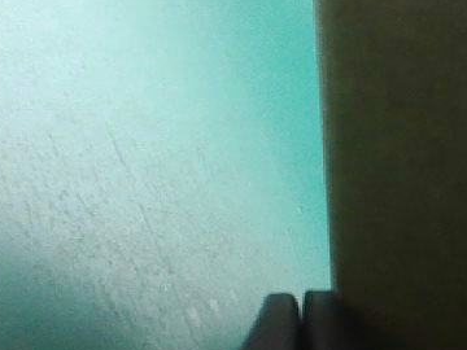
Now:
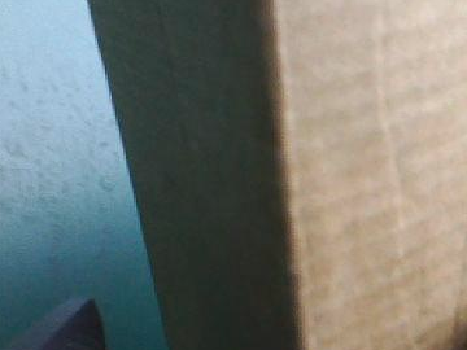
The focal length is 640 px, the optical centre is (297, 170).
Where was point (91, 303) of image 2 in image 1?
on the gripper
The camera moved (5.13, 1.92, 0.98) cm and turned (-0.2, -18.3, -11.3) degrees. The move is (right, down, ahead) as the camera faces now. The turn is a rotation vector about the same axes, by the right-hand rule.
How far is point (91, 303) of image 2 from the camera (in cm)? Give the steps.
In image 1: it moves with the camera, so can't triangulate
Estimated depth ≈ 11.4 cm
